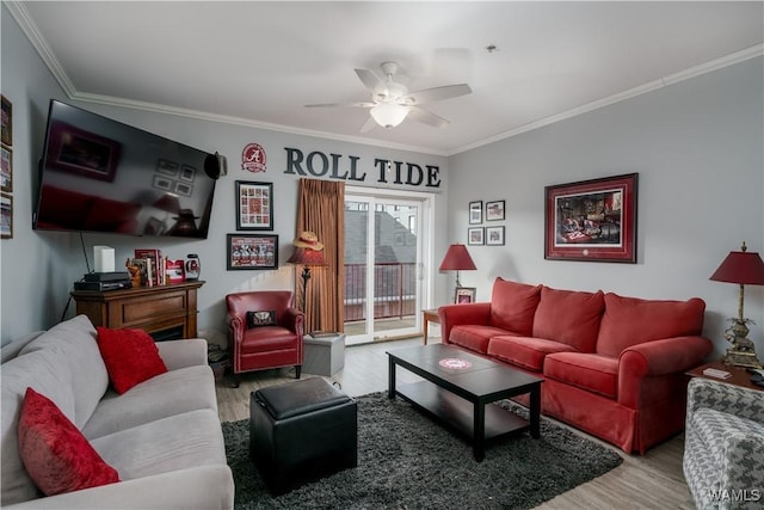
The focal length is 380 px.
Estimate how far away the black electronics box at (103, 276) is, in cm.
286.5
